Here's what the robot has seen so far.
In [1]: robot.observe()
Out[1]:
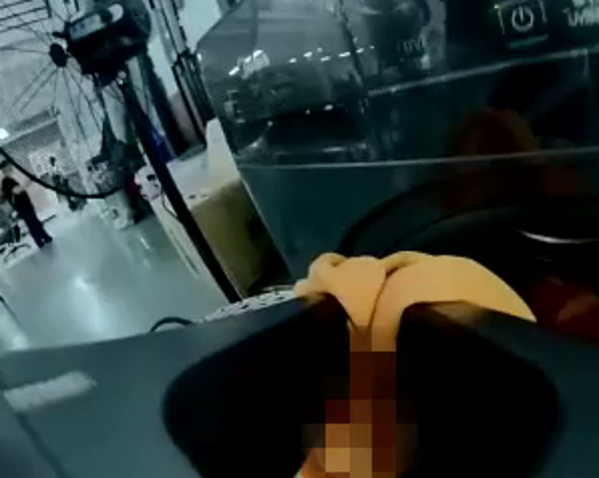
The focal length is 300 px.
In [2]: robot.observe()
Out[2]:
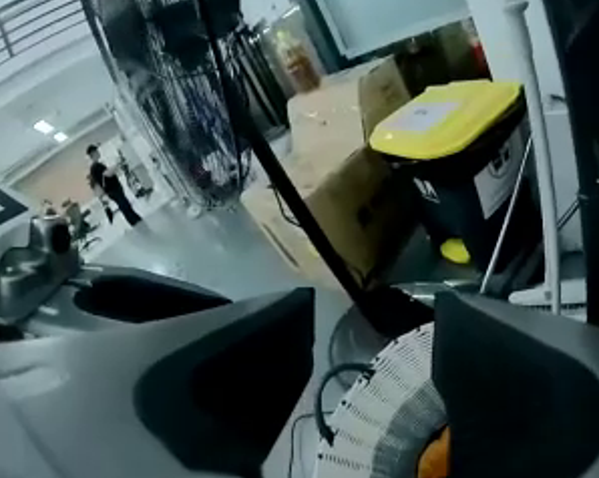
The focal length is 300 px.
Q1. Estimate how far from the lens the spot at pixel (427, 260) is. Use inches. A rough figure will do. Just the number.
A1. 41

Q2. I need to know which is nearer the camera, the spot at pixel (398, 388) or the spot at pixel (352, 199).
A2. spot at pixel (398, 388)

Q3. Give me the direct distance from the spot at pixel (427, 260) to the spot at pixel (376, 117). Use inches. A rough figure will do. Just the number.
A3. 22

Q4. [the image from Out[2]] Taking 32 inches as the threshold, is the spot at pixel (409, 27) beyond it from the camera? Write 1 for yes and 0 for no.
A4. 1

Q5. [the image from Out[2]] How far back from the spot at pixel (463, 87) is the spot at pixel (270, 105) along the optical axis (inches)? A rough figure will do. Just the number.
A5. 57

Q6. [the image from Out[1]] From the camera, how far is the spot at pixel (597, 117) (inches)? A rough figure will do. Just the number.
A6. 3

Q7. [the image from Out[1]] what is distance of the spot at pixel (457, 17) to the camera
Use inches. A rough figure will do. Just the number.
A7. 3

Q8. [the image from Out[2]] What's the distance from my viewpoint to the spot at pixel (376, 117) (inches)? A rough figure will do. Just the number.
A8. 40

